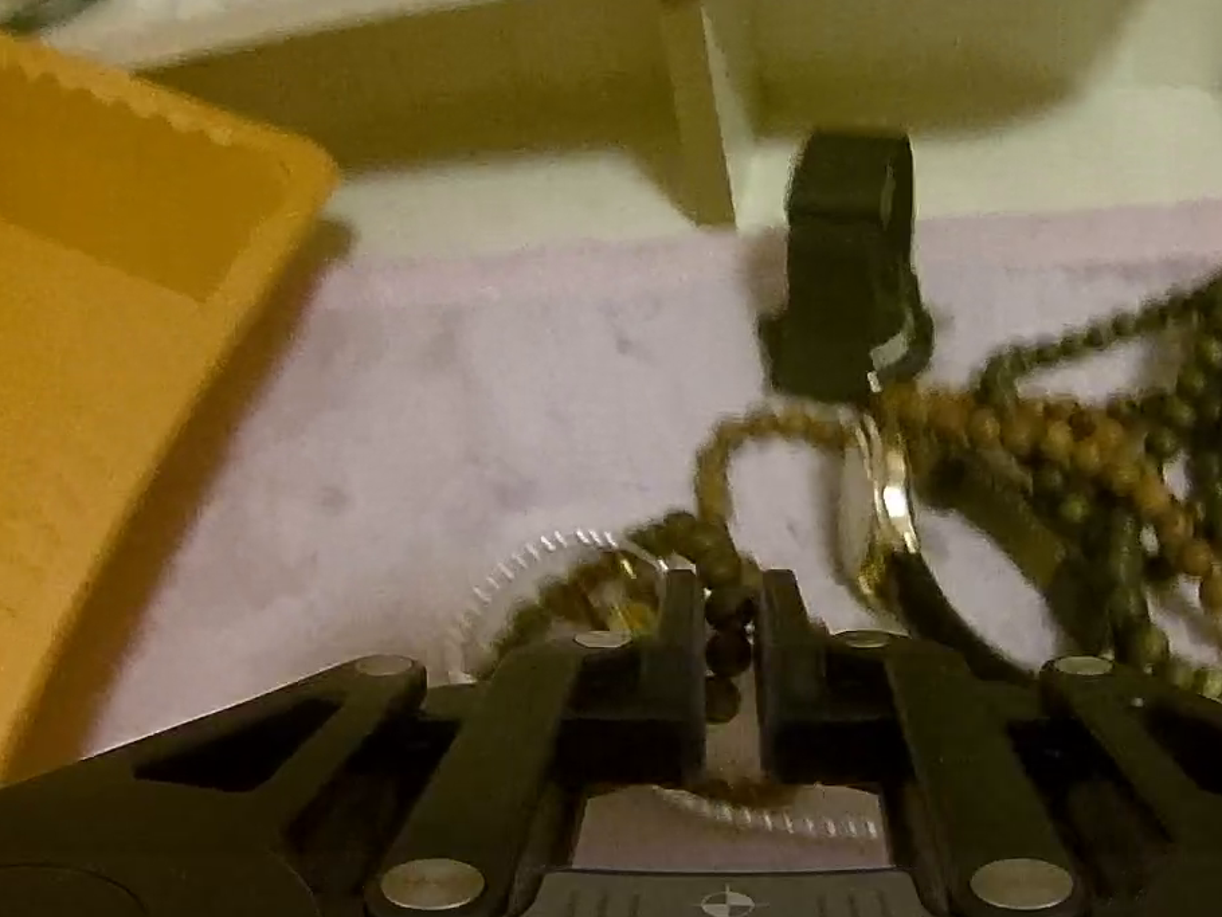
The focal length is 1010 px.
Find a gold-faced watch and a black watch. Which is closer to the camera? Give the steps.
Gold-faced watch: at (877, 508), depth ~ 18.5 cm
Black watch: at (850, 266), depth ~ 22.7 cm
Compare the depths: 18.5 < 22.7
Answer: gold-faced watch
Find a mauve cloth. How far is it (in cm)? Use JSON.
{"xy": [488, 394], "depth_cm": 25.6}
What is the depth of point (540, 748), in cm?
7.2
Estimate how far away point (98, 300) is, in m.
0.284
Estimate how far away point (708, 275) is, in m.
0.281
